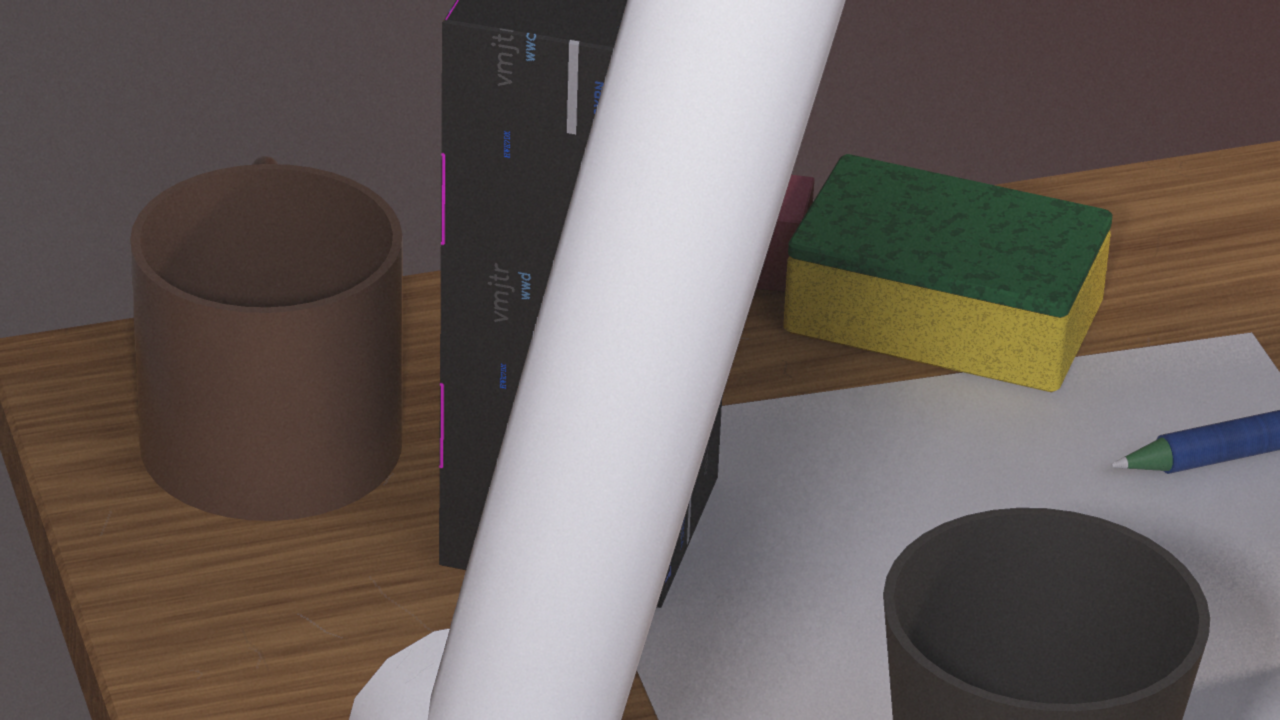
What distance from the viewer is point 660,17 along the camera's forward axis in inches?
33.25

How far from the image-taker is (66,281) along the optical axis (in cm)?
309.1

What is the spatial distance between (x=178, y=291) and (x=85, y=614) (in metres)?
0.103

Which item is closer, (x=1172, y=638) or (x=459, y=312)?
(x=1172, y=638)

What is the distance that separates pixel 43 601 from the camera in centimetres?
277.6

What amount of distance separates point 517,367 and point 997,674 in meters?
0.176

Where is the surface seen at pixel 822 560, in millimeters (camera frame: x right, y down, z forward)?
(57, 63, 1298)

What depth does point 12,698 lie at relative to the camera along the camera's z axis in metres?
2.693

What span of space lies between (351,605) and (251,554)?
1.60 inches

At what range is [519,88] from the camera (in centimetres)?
118.2

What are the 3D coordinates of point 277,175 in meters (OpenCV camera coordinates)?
(-0.117, -0.059, 1.329)

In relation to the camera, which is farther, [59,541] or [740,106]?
[59,541]

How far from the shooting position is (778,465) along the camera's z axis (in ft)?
4.392

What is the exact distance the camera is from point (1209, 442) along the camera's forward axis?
1.338 m

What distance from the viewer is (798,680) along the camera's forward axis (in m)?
1.249

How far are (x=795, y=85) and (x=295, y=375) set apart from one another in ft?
1.478

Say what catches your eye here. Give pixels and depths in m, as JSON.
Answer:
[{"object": "sponge", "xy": [947, 272], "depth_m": 1.368}]

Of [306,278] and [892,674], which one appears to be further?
[306,278]
